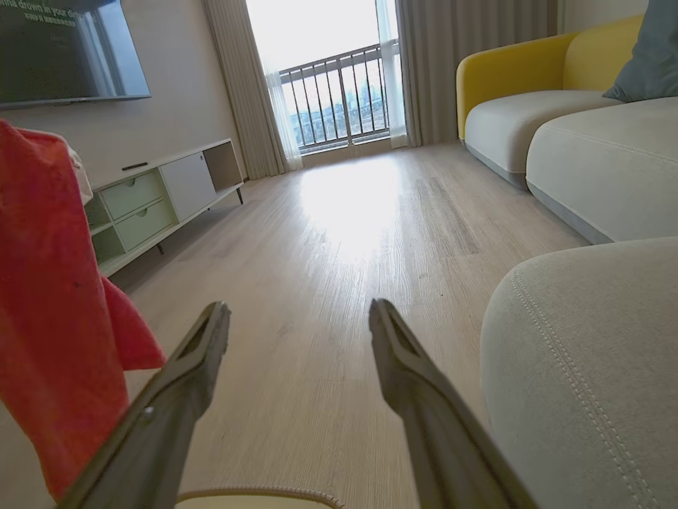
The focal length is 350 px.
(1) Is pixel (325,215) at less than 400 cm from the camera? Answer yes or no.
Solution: Yes
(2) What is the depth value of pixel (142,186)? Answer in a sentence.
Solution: It's 157 cm away.
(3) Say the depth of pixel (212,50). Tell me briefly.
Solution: Looks like 307 cm.
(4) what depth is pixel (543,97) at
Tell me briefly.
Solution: Looks like 184 cm.
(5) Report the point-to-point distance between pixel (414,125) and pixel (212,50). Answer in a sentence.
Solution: It comes to 196 cm.
